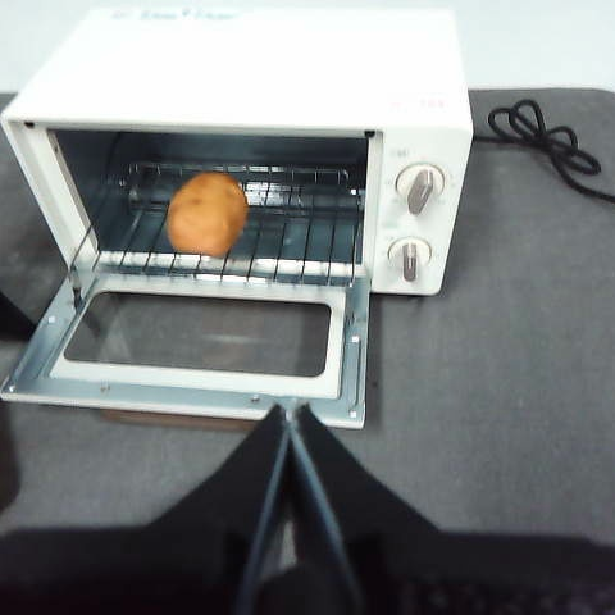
The potato — how wide is it in reality in millimeters?
=> 67
the oven vs the rack, which is further away
=> rack
